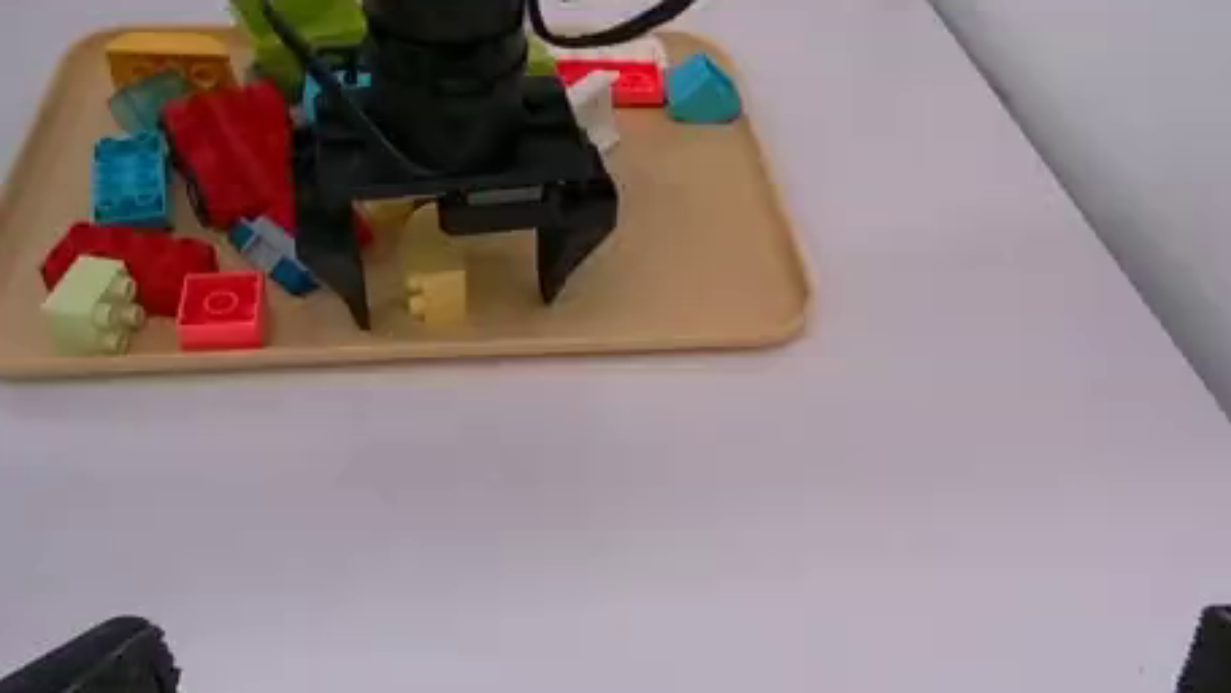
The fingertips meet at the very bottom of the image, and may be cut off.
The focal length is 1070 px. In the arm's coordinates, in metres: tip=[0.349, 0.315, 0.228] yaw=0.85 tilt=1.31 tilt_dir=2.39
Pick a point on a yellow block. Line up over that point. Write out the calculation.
Yellow block: pixel (436, 296)
Where the gripper would land: below the picture
Offset right in the picture ≈ -0.081 m
Offset up in the picture ≈ 0.298 m
Picture right, in the arm's axes = (cos(yaw), sin(yaw)) = (cos(0.85), sin(0.85)) = (0.660, 0.751)
Picture up, in the arm's axes = (-sin(yaw), cos(yaw)) = (-0.751, 0.660)
Move = offset right × picture right + offset up × picture up = -0.081 × (0.660, 0.751) + 0.298 × (-0.751, 0.660) = (-0.277, 0.136) m
Goal = tip + move = (0.349, 0.315) + (-0.277, 0.136) = (0.072, 0.451) m
Length of the move = √((-0.277)² + 0.136²) = 0.309 m
Already lined up (within 0.02 m)? 0.309 ≥ 0.02, so no
